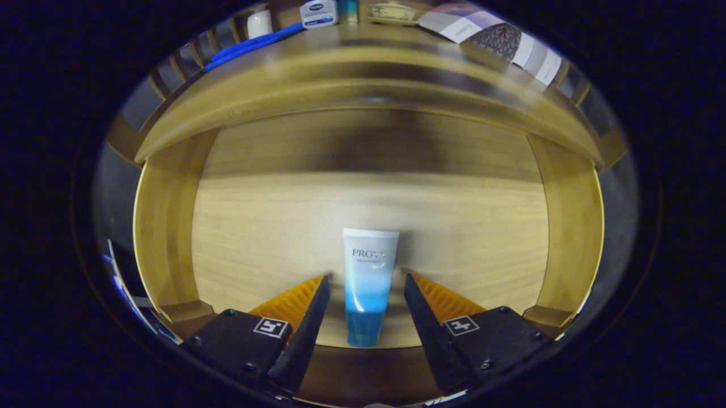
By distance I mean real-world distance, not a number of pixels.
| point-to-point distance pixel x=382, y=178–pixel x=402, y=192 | 2.5 centimeters |
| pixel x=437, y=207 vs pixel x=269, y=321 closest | Pixel x=269, y=321 |
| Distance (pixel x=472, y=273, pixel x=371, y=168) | 16.3 centimeters |
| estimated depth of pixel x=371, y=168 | 17.6 centimeters |
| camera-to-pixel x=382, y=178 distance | 17.5 centimeters |
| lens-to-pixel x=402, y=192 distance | 17.3 centimeters |
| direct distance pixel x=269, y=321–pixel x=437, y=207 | 17.2 centimeters |
